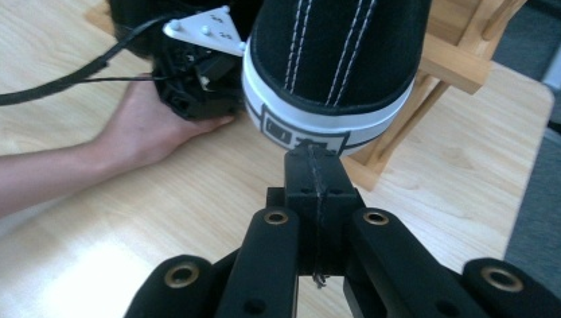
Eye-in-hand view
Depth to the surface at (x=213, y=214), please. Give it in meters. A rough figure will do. 0.31m.
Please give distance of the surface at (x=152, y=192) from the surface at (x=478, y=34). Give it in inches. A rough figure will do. 13in.
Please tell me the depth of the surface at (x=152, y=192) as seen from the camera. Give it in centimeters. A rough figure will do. 32cm.
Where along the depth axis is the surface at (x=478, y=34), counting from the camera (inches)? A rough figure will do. 7in.
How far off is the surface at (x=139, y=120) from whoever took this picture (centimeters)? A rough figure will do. 28cm.
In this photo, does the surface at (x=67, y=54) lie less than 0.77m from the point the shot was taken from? Yep.
